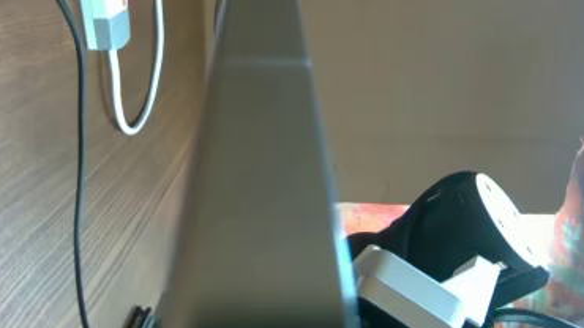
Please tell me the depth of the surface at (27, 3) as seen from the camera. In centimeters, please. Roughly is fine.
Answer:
34cm
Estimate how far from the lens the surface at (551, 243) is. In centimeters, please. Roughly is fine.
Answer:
262cm
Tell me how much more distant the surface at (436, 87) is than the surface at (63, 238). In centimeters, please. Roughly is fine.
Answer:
44cm
